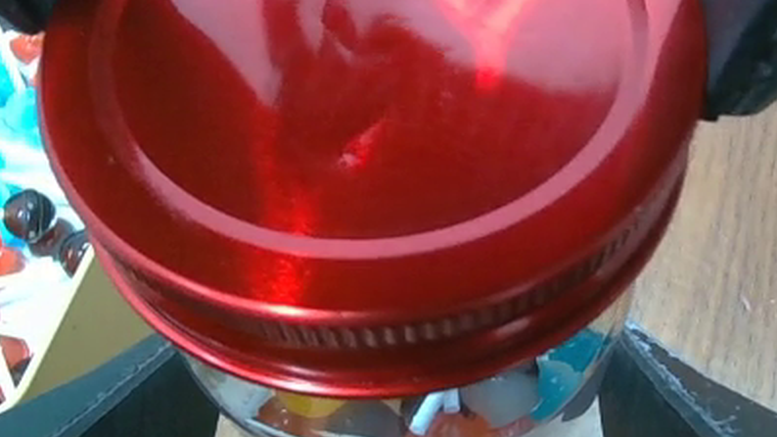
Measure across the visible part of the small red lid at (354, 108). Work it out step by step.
Actual size ≈ 6.0 cm
Endpoints: (44, 108), (697, 108)
Apparent size = 697 - 44 = 653 px
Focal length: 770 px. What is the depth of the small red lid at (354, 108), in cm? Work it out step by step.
Depth = focal length * actual size / apparent size = 770 * 6.0 / 653 = 7.1 cm
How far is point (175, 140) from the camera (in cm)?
6.9
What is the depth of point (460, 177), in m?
0.067
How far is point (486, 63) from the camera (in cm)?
7.3
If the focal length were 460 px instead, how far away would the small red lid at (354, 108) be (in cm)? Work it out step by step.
Depth = focal length * actual size / apparent size = 460 * 6.0 / 653 = 4.2 cm
